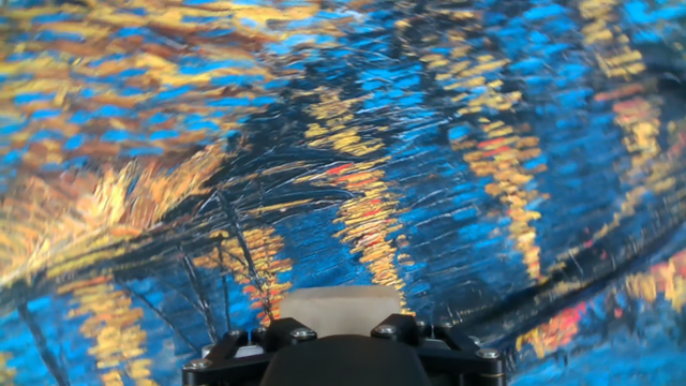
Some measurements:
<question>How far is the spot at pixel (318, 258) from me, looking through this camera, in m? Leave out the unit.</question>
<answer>0.453</answer>
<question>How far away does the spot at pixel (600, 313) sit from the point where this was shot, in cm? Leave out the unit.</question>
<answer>49.9</answer>
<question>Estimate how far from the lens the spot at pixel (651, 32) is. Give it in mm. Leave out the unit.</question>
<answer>463</answer>
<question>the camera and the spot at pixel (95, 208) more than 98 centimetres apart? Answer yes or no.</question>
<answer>No</answer>
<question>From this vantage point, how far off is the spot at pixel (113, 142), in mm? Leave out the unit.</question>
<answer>415</answer>
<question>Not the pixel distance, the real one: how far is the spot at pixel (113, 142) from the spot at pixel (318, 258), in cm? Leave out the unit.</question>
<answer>20.6</answer>
